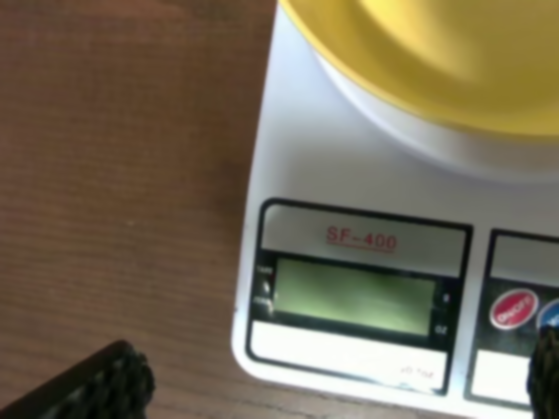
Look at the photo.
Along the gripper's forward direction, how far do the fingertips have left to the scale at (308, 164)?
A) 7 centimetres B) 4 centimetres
A
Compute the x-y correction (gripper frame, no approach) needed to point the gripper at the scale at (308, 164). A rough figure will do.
1 centimetre left, 2 centimetres up.
